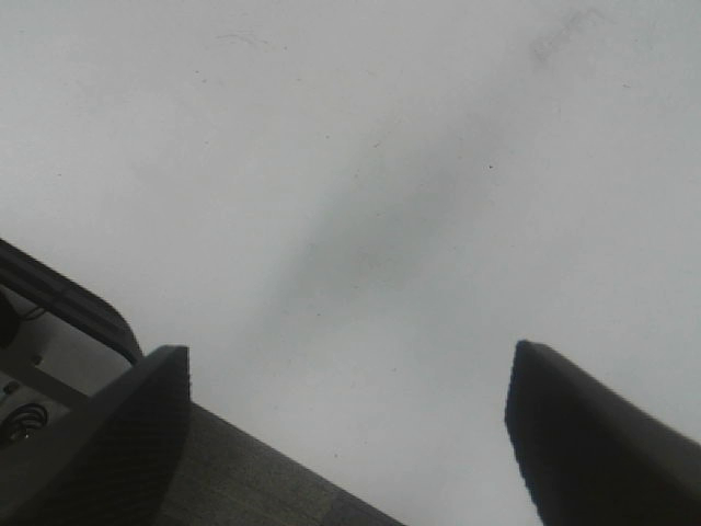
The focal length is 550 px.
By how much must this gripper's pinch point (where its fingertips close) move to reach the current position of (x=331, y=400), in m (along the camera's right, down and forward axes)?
(-0.013, 0.069, 0.227)

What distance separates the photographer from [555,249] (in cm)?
37.2

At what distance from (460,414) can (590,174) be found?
0.184 metres

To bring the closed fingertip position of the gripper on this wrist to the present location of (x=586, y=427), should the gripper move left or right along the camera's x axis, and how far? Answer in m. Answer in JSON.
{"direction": "right", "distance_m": 0.038}

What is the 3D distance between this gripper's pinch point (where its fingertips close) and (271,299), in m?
0.216

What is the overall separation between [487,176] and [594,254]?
9.8 cm

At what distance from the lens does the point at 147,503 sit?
0.315ft

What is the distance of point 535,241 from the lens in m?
0.368

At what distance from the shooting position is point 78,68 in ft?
0.955

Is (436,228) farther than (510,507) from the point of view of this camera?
No

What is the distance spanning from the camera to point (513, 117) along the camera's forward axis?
35.3cm

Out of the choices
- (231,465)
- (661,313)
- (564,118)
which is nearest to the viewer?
(564,118)

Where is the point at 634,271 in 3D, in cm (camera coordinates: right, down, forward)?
(20.1, 2.1, 39.0)

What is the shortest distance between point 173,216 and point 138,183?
0.026m

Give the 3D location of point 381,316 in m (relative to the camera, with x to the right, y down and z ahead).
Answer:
(0.020, 0.047, 0.348)

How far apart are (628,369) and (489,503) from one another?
5.43 inches

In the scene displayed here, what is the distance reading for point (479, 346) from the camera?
36.7cm

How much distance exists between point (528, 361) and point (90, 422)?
8.0cm

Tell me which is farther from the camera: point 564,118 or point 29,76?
point 564,118

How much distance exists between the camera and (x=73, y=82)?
0.292 metres

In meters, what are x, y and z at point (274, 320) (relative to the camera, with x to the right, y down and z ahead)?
(-0.047, 0.048, 0.333)

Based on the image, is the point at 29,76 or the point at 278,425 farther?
the point at 278,425

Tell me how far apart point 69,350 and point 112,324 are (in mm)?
372

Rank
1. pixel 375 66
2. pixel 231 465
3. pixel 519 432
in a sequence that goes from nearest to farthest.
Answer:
pixel 519 432 → pixel 375 66 → pixel 231 465

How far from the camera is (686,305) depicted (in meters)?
0.404

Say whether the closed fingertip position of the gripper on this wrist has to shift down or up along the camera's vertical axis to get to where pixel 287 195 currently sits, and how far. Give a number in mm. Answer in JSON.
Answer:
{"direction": "up", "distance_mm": 59}

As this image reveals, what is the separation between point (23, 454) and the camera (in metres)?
0.075
